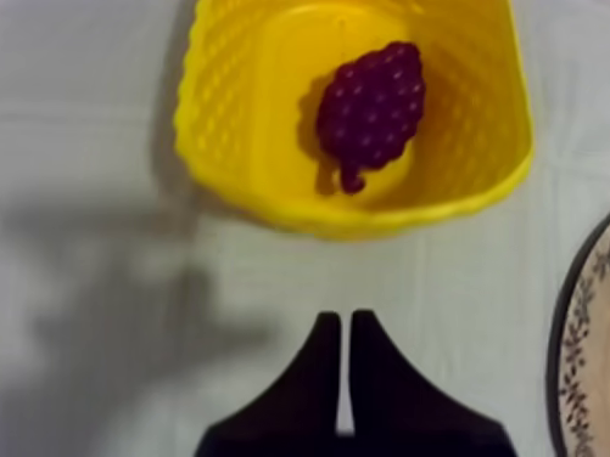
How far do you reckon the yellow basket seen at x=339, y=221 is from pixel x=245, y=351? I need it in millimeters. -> About 139 mm
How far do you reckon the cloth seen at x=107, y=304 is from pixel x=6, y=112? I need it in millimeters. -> About 198 mm
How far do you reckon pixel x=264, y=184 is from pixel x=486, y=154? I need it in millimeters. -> About 154 mm
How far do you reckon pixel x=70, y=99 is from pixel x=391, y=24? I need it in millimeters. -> About 276 mm
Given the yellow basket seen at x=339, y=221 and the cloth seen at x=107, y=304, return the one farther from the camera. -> The cloth
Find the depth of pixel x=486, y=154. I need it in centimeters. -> About 26.9 cm
